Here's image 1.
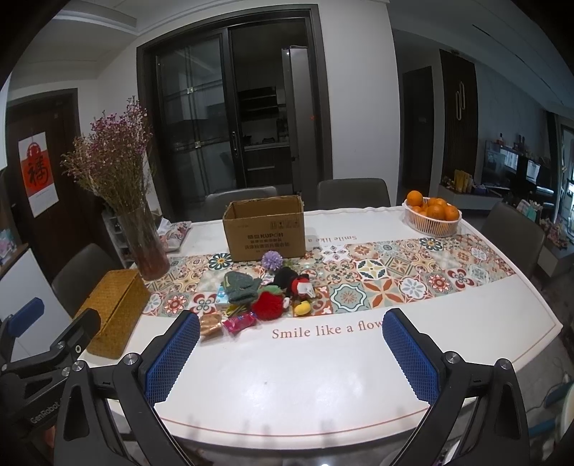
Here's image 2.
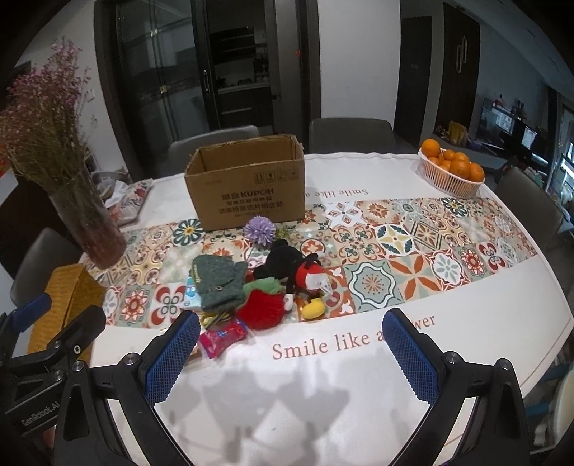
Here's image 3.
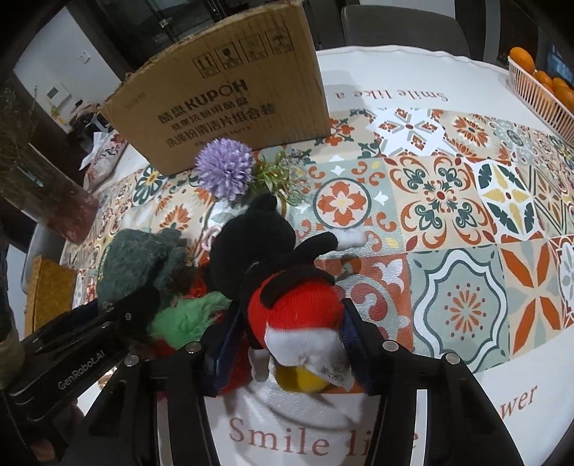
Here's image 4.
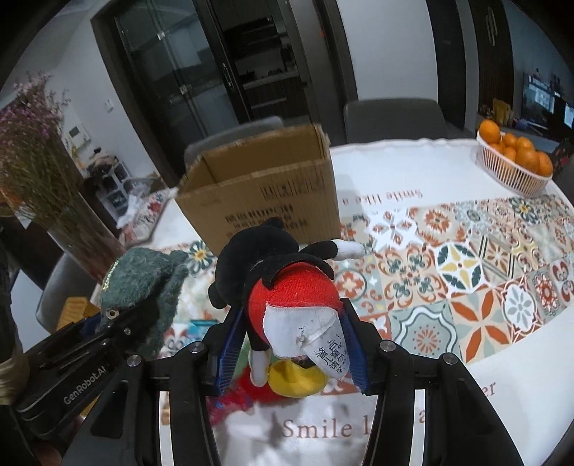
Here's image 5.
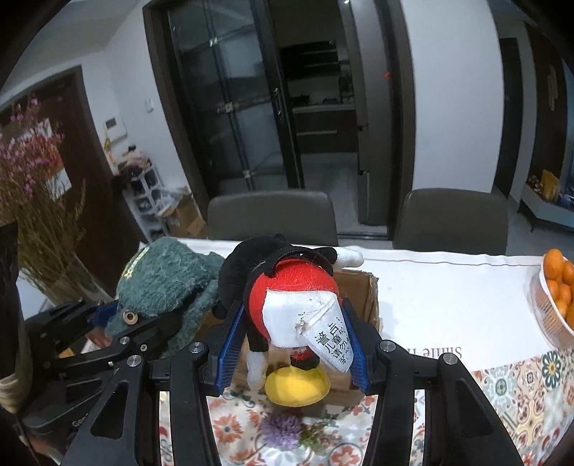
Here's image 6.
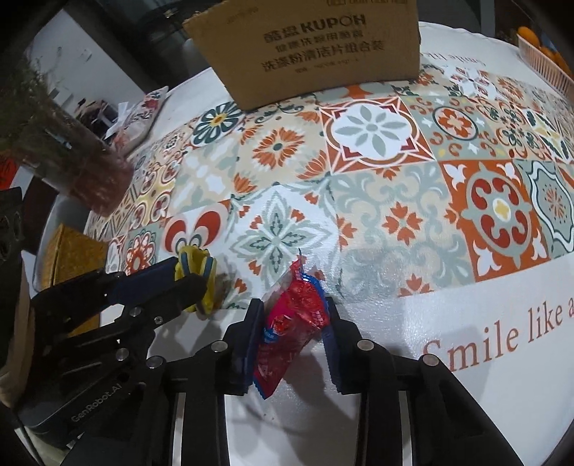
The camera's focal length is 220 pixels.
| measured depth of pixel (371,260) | 13.8 cm. |
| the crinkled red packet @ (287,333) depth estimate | 10.3 cm. |
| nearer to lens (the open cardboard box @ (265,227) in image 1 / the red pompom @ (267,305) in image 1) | The red pompom. |
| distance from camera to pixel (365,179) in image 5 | 146.1 cm. |
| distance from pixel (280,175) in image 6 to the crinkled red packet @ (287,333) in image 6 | 13.2 cm. |
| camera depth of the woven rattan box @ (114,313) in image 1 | 39.2 cm. |
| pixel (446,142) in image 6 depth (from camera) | 14.4 cm. |
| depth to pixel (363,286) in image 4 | 29.6 cm. |
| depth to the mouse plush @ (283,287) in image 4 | 9.5 cm. |
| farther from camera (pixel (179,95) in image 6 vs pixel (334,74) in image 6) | Pixel (179,95) in image 6. |
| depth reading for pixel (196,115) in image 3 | 17.9 cm. |
